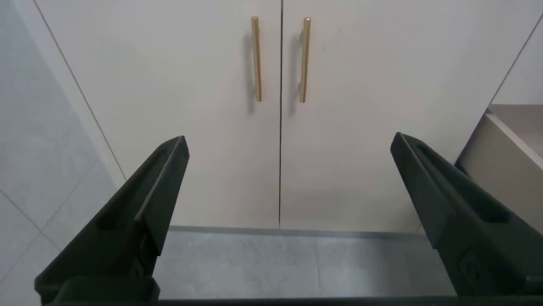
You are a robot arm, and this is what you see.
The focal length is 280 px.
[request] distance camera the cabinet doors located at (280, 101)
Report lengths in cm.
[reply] About 55.9 cm.
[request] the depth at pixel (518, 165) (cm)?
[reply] It's about 47.8 cm away.
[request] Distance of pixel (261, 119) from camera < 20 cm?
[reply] No.
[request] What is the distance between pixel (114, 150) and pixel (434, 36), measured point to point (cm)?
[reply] Close to 67.9 cm.
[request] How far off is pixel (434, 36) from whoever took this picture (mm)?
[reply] Around 444 mm.
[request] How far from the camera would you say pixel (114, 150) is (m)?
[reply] 0.627 m, roughly.
